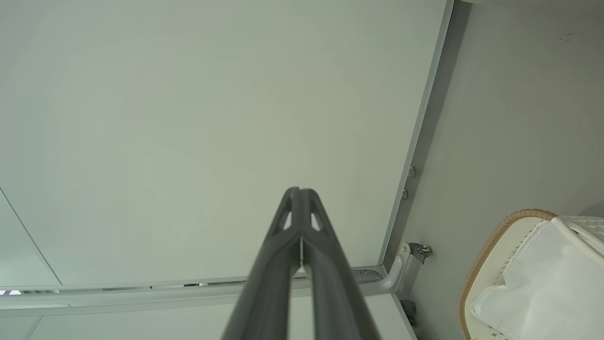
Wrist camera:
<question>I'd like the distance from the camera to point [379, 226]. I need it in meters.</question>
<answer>That's 0.930 m.</answer>
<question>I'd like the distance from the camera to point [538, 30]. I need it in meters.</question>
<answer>That's 0.482 m.</answer>
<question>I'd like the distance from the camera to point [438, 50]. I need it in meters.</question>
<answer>That's 0.658 m.</answer>
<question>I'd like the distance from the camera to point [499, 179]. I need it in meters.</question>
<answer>That's 0.578 m.</answer>
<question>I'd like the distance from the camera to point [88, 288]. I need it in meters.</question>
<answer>That's 0.870 m.</answer>
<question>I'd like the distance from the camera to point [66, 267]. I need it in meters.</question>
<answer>That's 0.835 m.</answer>
